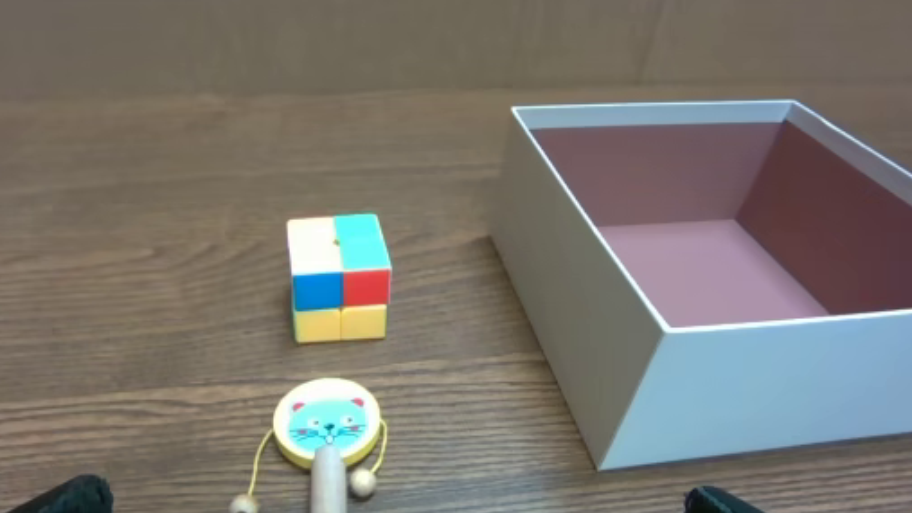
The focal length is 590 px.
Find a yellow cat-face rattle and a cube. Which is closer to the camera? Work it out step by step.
Yellow cat-face rattle: at (328, 431), depth ≈ 26.6 cm
Cube: at (339, 254), depth ≈ 29.8 cm
Comparison: 26.6 < 29.8
Answer: yellow cat-face rattle
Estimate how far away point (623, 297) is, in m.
0.231
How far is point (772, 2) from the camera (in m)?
0.586
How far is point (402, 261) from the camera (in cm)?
37.9
